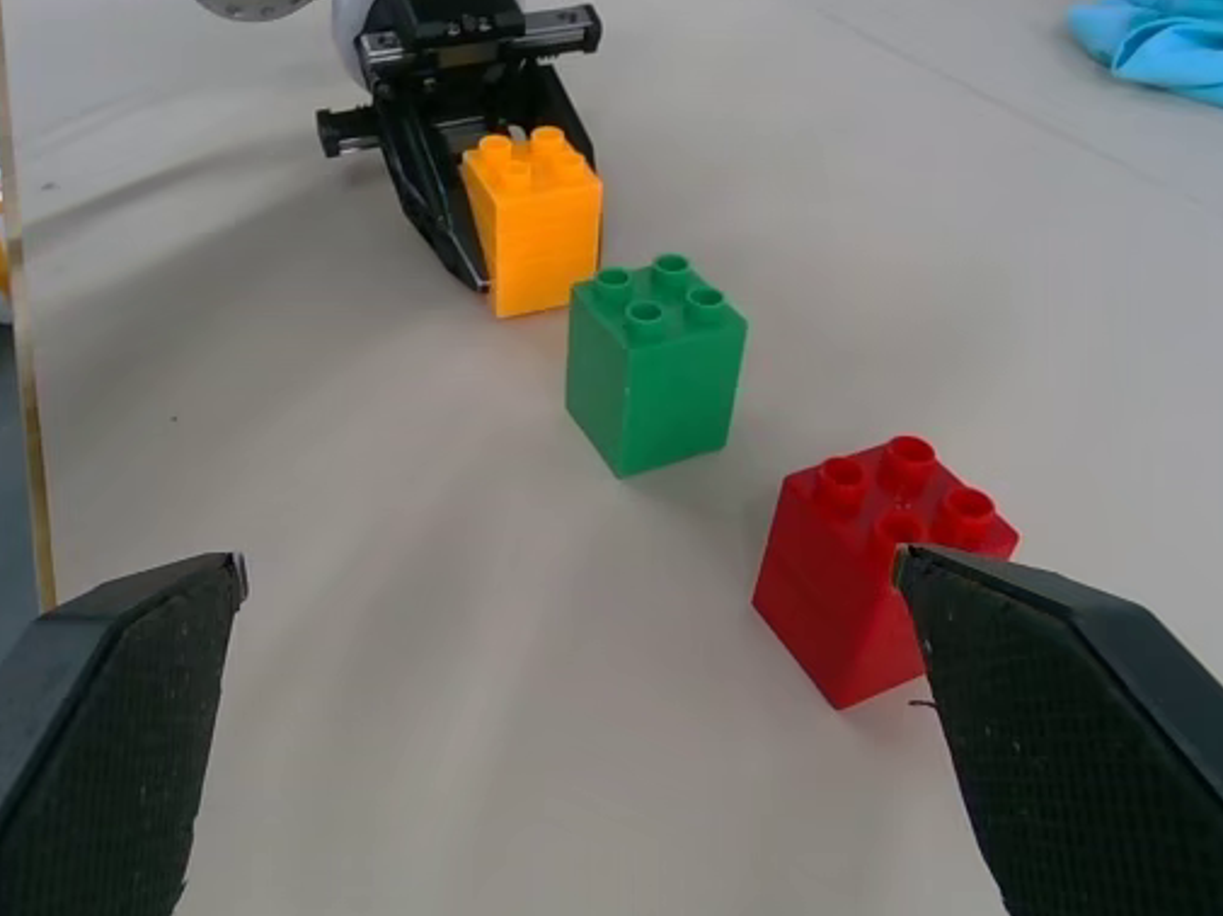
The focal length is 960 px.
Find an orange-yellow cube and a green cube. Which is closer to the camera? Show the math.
Orange-yellow cube: pixel (536, 195), depth ≈ 26.4 cm
Green cube: pixel (655, 352), depth ≈ 21.4 cm
Compare the depths: 21.4 < 26.4
Closer: green cube
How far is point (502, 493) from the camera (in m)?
0.23
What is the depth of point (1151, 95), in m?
0.43
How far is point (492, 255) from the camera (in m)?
0.27
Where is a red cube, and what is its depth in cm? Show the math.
Pixel: (848, 510)
Endpoints: (791, 648), (948, 470)
Span in the image = √((948 - 791)² + (648 - 470)²) = 237 px
True span ≈ 4.7 cm
Depth = focal length · true span / span in the image = 960 · 4.7 / 237 = 19.0 cm
